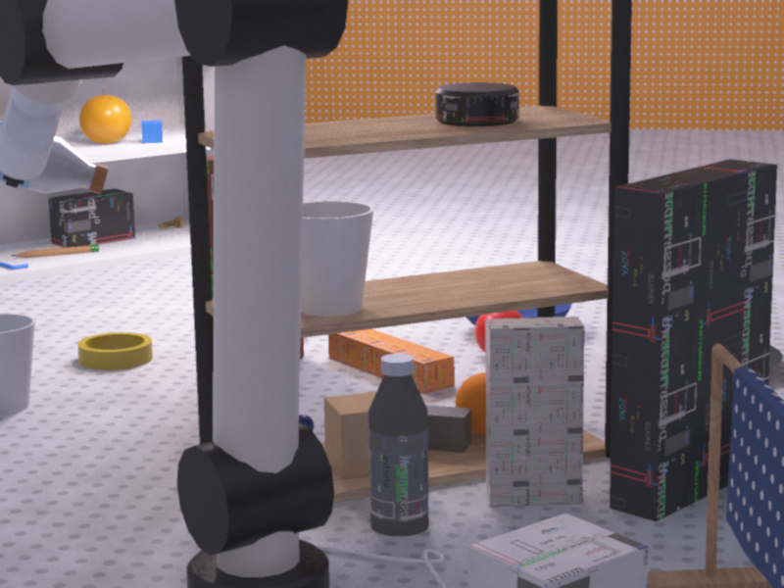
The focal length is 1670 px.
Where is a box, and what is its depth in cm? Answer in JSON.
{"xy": [378, 344], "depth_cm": 205.8}
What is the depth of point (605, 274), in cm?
255.8
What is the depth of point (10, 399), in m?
1.927
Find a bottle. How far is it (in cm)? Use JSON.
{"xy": [398, 452], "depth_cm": 153.5}
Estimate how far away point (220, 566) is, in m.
1.399
